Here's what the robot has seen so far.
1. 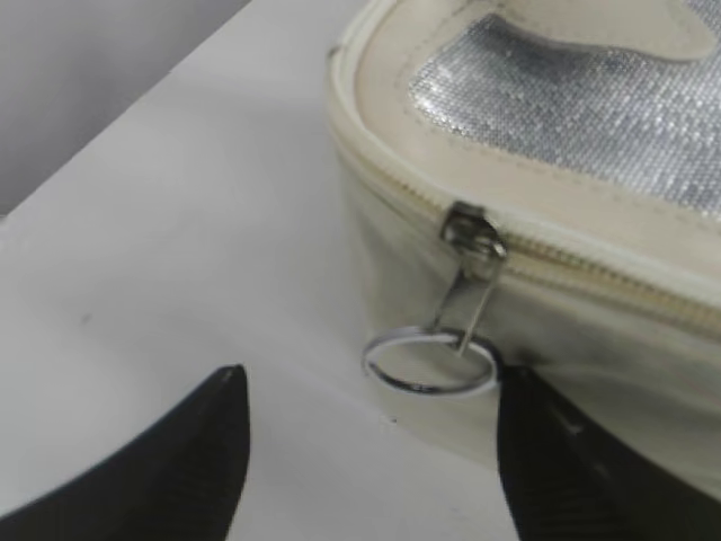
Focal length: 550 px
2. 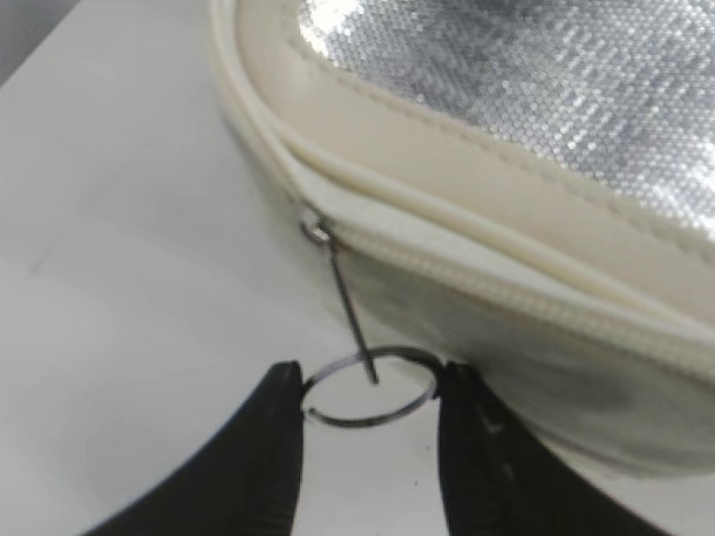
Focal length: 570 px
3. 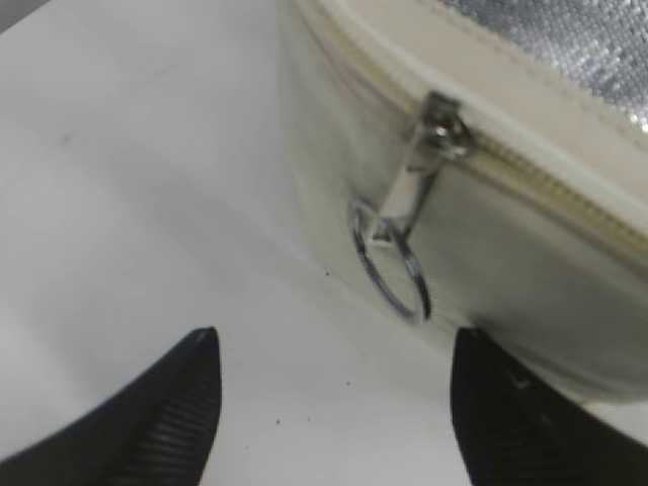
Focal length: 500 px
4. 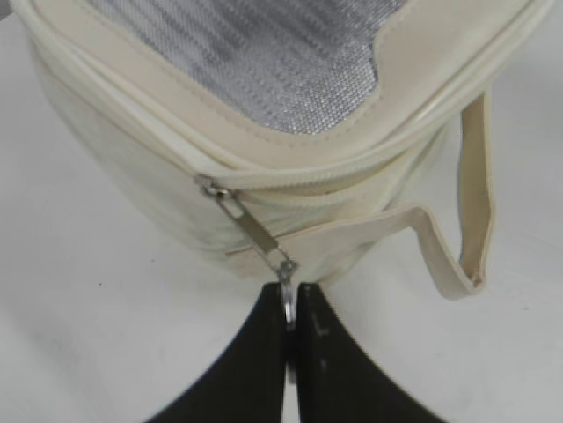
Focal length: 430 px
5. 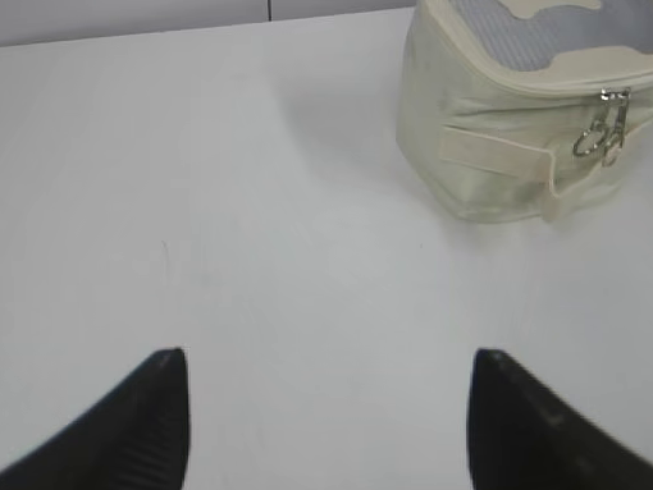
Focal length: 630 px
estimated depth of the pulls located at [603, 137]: 40.9 cm
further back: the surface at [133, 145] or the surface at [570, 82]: the surface at [133, 145]
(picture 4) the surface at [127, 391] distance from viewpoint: 18.7 cm
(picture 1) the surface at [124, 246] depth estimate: 25.0 cm
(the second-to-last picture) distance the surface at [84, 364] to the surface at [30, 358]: 2.6 cm
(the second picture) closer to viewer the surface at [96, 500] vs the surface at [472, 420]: the surface at [472, 420]
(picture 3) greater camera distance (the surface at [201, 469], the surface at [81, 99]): the surface at [81, 99]
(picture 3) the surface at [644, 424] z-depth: 16.8 cm
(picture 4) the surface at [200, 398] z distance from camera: 6.8 cm
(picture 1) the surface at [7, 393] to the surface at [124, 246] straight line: 7.4 cm
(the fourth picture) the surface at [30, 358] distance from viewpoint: 19.8 cm
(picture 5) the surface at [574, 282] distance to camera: 43.3 cm
